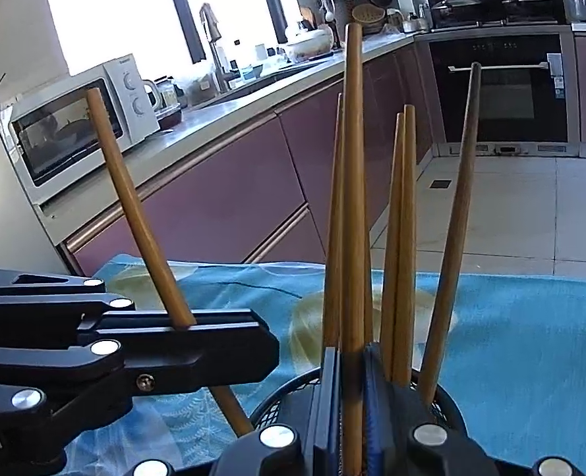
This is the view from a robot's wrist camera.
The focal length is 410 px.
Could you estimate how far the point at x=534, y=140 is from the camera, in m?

1.99m

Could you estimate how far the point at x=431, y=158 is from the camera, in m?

2.37m

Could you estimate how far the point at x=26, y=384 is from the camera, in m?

0.07m

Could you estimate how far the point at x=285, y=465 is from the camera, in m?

0.07m

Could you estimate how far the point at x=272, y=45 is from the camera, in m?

2.20m

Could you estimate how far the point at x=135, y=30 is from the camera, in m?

1.46m

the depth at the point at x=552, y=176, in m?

1.81m

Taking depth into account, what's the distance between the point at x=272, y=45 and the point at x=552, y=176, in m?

1.74m

